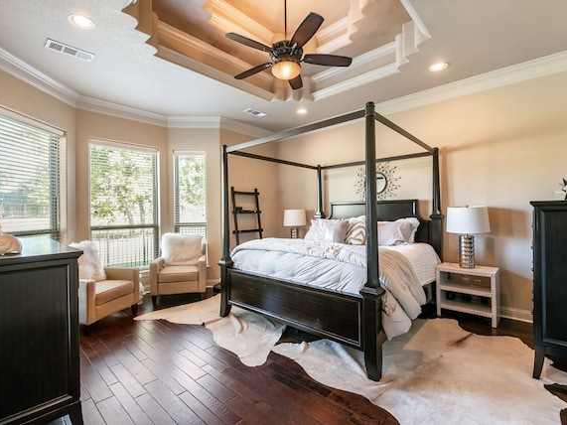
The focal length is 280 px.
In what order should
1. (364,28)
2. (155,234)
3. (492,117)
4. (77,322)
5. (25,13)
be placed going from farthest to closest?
(155,234)
(492,117)
(364,28)
(25,13)
(77,322)

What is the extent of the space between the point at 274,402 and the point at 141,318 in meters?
2.32

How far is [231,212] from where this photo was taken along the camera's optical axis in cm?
512

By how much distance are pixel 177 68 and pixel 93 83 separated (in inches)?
49.9

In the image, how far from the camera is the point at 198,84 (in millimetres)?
3560

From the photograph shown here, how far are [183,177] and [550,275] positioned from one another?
4.82 metres

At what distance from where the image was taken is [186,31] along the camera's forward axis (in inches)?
121

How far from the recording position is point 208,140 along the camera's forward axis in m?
4.88

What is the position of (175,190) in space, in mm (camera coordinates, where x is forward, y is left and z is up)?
(4840, 1897, 390)

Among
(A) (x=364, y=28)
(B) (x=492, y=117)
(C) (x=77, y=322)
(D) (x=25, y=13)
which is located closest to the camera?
(C) (x=77, y=322)

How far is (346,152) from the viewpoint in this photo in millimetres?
4835

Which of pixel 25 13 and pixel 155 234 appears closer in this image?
pixel 25 13

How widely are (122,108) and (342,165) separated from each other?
11.8ft

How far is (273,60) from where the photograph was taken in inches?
101

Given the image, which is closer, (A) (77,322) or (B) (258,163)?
(A) (77,322)

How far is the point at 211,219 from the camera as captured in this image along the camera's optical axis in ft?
16.1

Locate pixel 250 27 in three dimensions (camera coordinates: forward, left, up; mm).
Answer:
(3183, 379, 2125)

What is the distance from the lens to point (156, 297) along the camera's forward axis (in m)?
4.14

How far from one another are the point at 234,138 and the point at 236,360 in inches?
152

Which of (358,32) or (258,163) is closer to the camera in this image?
(358,32)

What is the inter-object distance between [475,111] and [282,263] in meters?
3.12

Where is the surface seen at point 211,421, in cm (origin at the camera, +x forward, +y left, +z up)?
(174, 46, -131)

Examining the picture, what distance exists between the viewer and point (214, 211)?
16.1 ft
